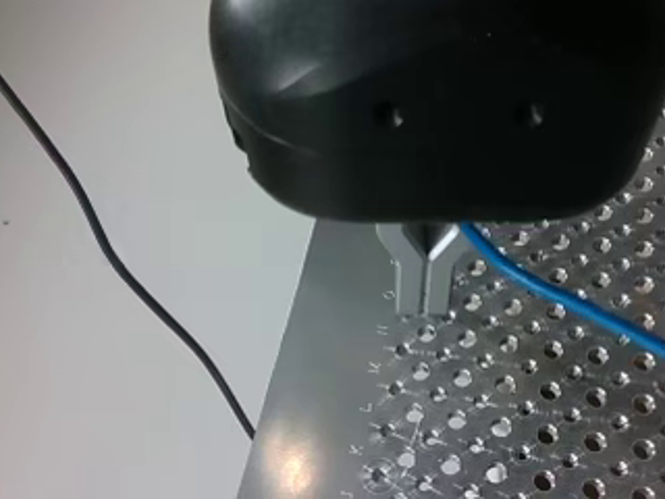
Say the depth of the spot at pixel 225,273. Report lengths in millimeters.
approximately 355 mm

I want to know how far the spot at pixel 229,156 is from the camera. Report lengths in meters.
approximately 0.400 m

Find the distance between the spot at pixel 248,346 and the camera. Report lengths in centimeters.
approximately 32.8 cm

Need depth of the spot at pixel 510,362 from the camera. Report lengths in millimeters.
approximately 291 mm

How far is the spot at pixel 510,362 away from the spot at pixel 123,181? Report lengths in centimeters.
approximately 26.0 cm

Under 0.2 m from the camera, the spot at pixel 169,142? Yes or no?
no

